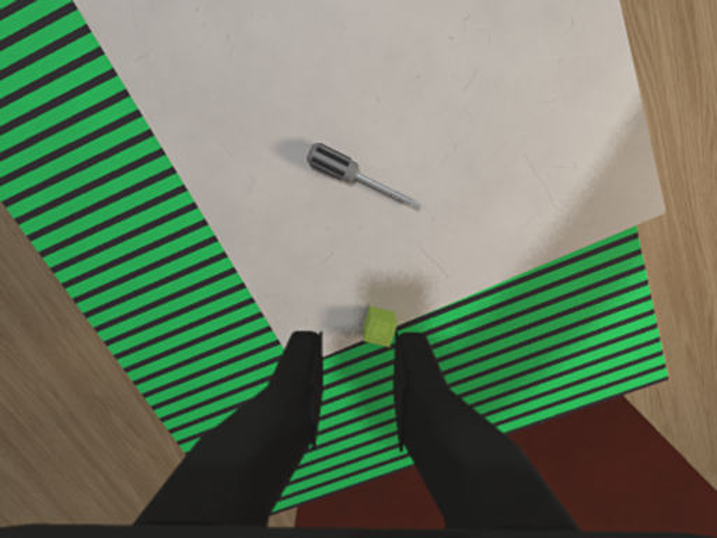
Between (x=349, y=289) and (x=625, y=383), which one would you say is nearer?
(x=349, y=289)

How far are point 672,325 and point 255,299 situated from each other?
1.47 metres

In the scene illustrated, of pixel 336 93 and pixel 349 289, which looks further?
pixel 349 289

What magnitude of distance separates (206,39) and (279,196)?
0.483 feet

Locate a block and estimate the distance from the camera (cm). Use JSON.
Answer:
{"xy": [380, 327], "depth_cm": 43.0}

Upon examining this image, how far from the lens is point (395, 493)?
2.282 ft

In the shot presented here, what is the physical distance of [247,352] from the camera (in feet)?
1.54

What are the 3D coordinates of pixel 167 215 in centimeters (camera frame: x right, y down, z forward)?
(-19.0, -5.4, 41.7)

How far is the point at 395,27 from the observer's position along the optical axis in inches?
14.30

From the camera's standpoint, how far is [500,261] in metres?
0.44

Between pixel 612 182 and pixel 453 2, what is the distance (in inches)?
8.96

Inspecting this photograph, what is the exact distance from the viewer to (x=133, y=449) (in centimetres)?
150.8

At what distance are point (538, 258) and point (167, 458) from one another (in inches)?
61.69

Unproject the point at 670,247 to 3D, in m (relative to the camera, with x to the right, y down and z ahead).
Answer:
(0.948, -0.066, 1.275)

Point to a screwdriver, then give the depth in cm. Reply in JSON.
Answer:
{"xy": [347, 170], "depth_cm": 38.3}

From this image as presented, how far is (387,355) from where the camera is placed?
0.47 m

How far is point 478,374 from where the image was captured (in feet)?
1.59

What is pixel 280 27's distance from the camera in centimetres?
36.2
